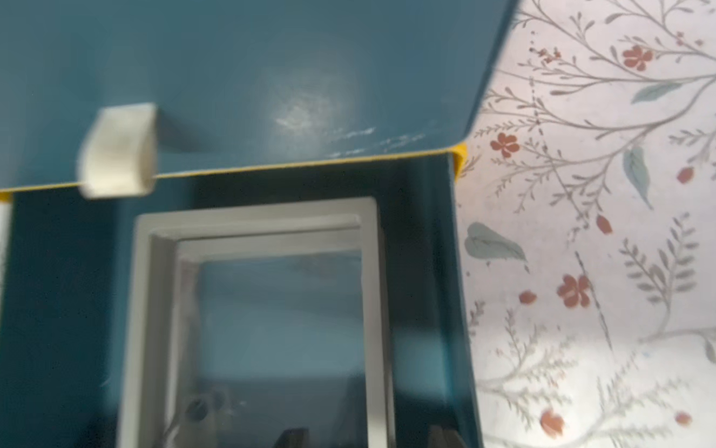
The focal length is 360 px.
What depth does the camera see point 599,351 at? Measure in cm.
17.1 cm

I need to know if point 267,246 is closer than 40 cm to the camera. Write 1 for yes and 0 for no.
1

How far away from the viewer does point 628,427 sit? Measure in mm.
161 mm

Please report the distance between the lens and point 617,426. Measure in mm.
162 mm

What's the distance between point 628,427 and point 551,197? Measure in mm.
110 mm

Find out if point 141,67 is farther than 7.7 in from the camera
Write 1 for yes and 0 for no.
0

